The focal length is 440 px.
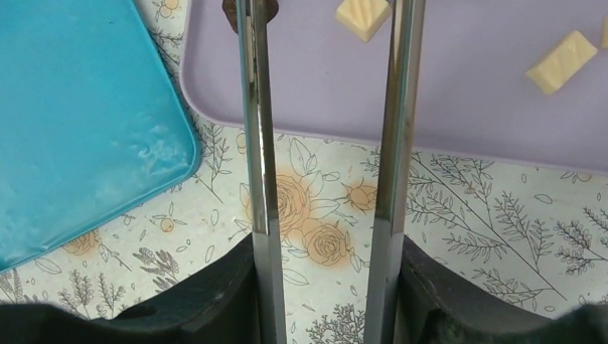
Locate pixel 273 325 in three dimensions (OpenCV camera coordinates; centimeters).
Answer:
(-0.7, 3.8, 10.7)

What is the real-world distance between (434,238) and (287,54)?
15.2 cm

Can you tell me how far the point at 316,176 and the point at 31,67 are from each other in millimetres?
209

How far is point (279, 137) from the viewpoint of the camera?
0.288 metres

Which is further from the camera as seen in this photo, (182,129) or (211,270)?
(182,129)

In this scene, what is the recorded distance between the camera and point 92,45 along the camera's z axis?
301 millimetres

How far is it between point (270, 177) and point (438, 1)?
221mm

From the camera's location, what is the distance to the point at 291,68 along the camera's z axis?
28.3 centimetres

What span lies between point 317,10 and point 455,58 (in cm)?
9.3

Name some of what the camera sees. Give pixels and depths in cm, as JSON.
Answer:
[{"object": "purple tray", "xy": [463, 115], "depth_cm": 26.8}, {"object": "teal lid", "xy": [30, 115], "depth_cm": 30.8}, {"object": "chocolate", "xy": [362, 11], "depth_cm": 26.2}]

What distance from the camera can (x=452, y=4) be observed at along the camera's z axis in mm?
269

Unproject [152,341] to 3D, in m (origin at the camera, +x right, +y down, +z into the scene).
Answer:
(-0.016, 0.018, 0.046)

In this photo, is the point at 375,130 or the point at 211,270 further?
the point at 375,130

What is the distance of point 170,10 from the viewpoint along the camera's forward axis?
0.297 m

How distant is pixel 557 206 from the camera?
26.3cm

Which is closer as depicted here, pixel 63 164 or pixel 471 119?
pixel 471 119

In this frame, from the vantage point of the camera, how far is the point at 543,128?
261mm

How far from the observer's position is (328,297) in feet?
0.927
